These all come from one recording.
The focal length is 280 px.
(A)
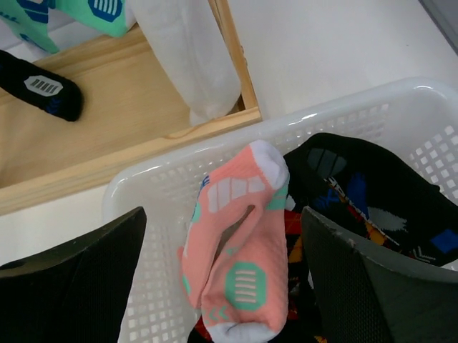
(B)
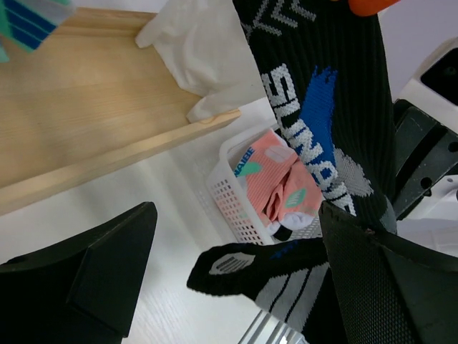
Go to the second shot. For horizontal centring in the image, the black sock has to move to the left.
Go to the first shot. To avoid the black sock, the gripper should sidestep right.
